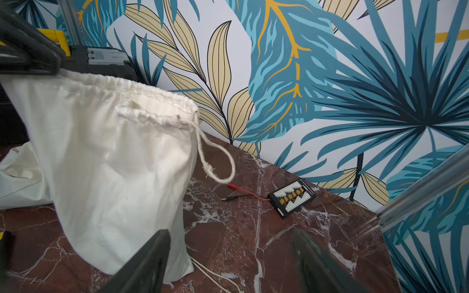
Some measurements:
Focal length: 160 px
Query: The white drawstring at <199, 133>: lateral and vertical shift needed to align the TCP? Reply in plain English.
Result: 0.028 meters to the left and 0.033 meters up, then it's aligned.
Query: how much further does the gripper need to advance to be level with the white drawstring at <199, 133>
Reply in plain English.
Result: Close to 0.066 meters.
